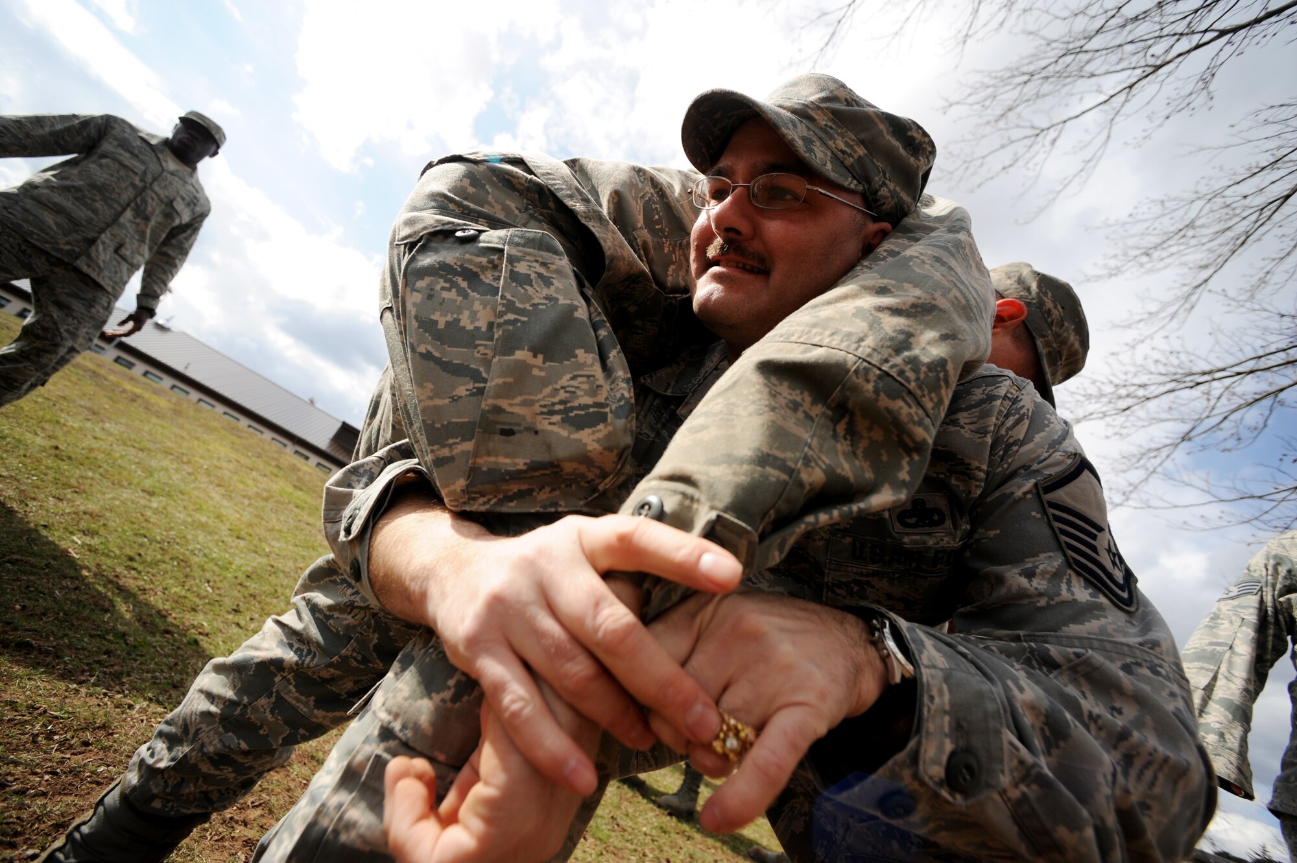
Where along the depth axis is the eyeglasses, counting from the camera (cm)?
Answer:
73.2
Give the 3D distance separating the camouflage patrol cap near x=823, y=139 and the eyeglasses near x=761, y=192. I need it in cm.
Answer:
7.2
